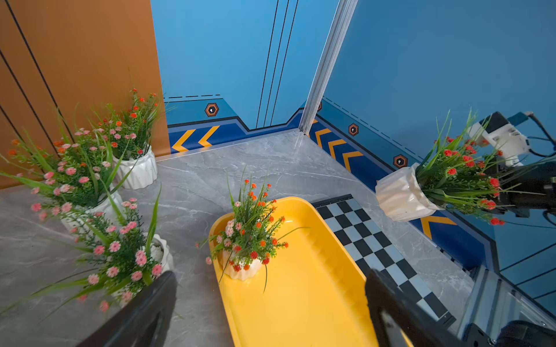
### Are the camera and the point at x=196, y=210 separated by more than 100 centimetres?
No

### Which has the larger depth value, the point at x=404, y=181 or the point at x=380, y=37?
The point at x=380, y=37

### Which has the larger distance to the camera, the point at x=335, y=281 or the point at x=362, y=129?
The point at x=362, y=129

